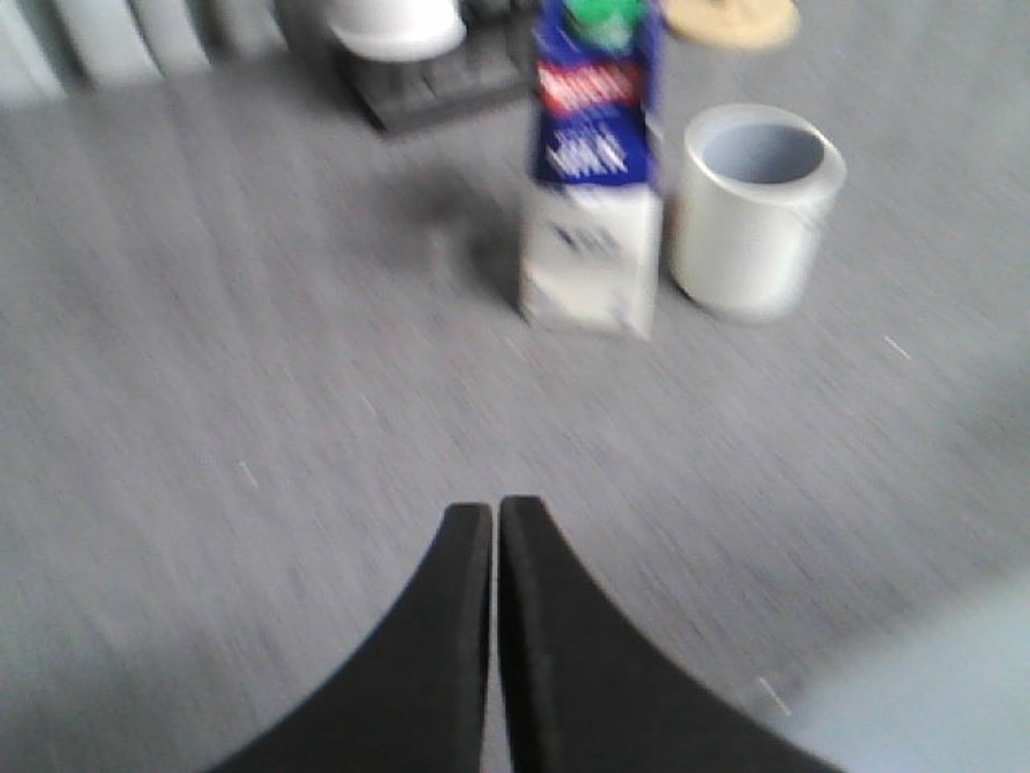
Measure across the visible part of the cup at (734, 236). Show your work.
Actual size: about 12.7 cm
Endpoints: (708, 308), (782, 110)
Size in pixels = sqrt((782 - 708)^2 + (308 - 110)^2) = 211 px
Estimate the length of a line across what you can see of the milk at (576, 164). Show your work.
Actual size: about 6.4 cm
Endpoints: (532, 162), (656, 170)
Size in pixels = sqrt((656 - 532)^2 + (170 - 162)^2) = 124 px
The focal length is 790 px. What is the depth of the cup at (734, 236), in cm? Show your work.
Depth = focal length * actual size / size in pixels = 790 * 12.7 / 211 = 47.5 cm
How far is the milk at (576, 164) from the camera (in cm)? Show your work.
Depth = focal length * actual size / size in pixels = 790 * 6.4 / 124 = 40.8 cm
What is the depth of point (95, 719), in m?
0.348
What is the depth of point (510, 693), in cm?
8.9
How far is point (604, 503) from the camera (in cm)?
41.4
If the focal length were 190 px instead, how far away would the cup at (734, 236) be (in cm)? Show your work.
Depth = focal length * actual size / size in pixels = 190 * 12.7 / 211 = 11.4 cm
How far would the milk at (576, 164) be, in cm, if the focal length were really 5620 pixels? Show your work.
Depth = focal length * actual size / size in pixels = 5620 * 6.4 / 124 = 290.1 cm
